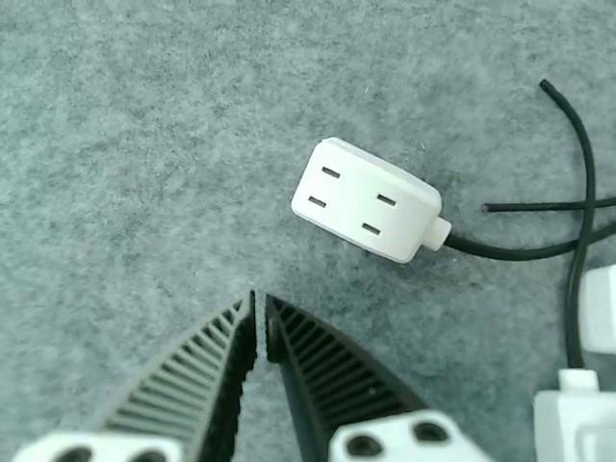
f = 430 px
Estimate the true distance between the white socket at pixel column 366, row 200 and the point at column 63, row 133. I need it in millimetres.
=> Measured in 3D, the distance from the white socket at pixel column 366, row 200 to the point at column 63, row 133 is 134 millimetres.
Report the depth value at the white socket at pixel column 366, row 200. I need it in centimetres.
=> From the viewpoint of this photo, the white socket at pixel column 366, row 200 is 15.4 centimetres away.
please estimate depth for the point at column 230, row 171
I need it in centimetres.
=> Looking through the camera, the point at column 230, row 171 is about 18.3 centimetres away.
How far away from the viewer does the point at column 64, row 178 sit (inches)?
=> Seen from the camera, the point at column 64, row 178 lies at a depth of 7.1 inches.
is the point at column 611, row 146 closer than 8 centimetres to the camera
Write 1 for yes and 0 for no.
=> 0
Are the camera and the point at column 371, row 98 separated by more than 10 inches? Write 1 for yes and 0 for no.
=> 0
